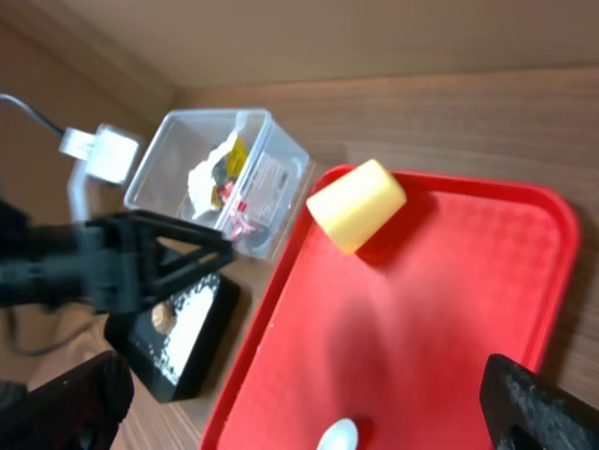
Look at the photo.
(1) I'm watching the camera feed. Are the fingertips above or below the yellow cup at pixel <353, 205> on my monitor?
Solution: In the shot, the fingertips are below the yellow cup at pixel <353, 205>.
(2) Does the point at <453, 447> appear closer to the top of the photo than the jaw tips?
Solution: No.
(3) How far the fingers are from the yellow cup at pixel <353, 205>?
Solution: Estimated at 311 millimeters.
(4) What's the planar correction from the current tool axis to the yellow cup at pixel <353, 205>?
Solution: It's 49 millimeters right and 77 millimeters down.
